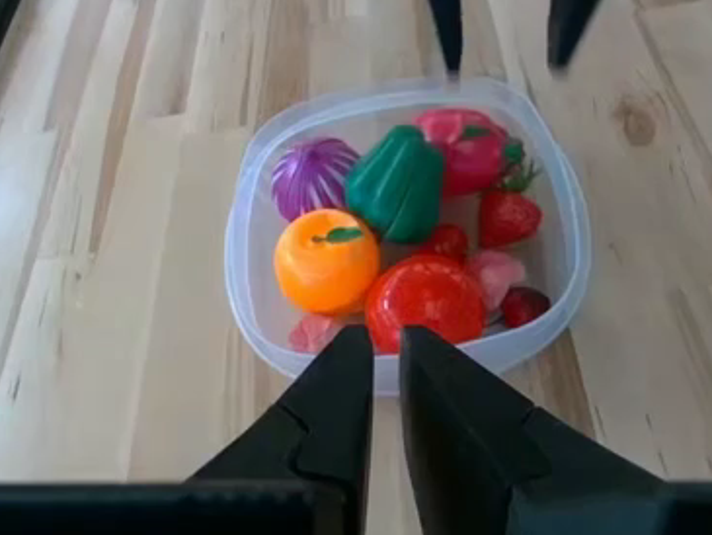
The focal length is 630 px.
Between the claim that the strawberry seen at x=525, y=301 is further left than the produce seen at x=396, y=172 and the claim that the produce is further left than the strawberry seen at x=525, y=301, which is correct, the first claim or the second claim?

The second claim

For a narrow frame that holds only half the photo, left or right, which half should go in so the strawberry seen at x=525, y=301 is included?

Right

